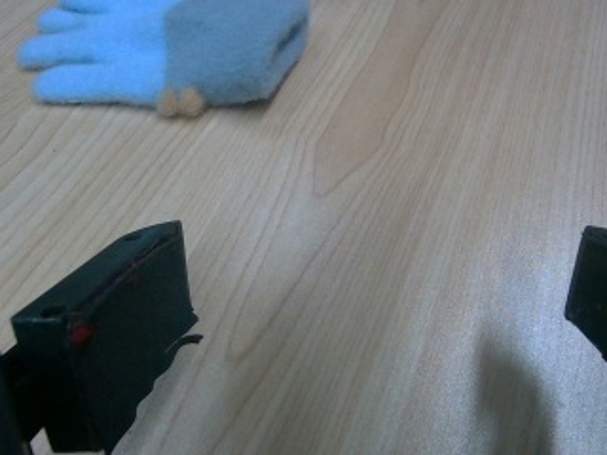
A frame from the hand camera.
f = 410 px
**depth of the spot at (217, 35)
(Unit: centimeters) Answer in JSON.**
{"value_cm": 17}

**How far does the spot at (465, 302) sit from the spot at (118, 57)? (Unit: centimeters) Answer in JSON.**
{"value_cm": 17}

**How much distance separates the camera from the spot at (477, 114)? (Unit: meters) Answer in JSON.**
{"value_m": 0.15}

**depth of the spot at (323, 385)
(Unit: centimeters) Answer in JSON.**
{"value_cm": 11}

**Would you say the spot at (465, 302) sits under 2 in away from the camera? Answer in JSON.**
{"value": false}

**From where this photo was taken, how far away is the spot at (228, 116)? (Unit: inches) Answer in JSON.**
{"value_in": 7}

